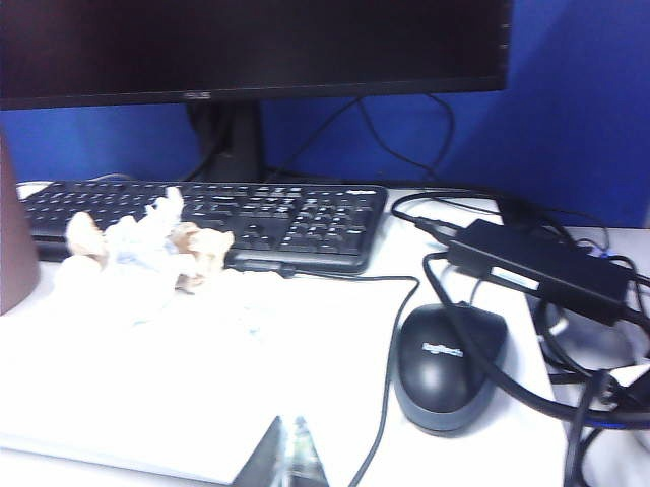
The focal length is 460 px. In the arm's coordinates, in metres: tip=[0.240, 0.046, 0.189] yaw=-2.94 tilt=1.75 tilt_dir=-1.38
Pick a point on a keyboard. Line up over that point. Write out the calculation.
Keyboard: at (312, 227)
Where the gripper would land: below the image
Error right in the image ≈ -0.023 m
Error up in the image ≈ 0.343 m
Image right, in the arm's axes = (cos(yaw), sin(yaw)) = (cos(-2.94), sin(-2.94)) = (-0.980, -0.200)
Image up, in the arm's axes = (-sin(yaw), cos(yaw)) = (0.200, -0.980)
Move = error right × image right + error up × image up = -0.023 × (-0.980, -0.200) + 0.343 × (0.200, -0.980) = (0.091, -0.332) m
Goal = tip + move = (0.240, 0.046) + (0.091, -0.332) = (0.331, -0.286) m
Length of the move = √(0.091² + (-0.332)²) = 0.344 m
Lined up before moving (within 0.02 m)? 0.344 ≥ 0.02, so no
